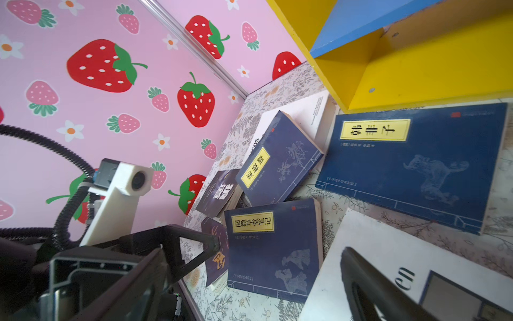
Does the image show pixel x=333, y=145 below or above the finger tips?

Pixel x=333, y=145 appears above the finger tips in the image.

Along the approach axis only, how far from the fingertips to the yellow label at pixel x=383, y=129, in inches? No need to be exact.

Looks like 8 in.

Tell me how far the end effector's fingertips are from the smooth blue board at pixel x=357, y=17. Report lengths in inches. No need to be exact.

The gap is 11 in.

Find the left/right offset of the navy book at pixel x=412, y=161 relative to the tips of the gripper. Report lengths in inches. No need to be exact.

Probably 8 in to the right.

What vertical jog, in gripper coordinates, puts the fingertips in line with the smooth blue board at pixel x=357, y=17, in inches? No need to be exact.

Shift 5 in up.

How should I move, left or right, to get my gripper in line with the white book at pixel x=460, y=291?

Right, no doubt.

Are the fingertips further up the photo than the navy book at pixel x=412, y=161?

No.

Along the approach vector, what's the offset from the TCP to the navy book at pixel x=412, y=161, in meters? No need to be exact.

Roughly 0.13 m.

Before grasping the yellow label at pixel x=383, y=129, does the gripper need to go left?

No.

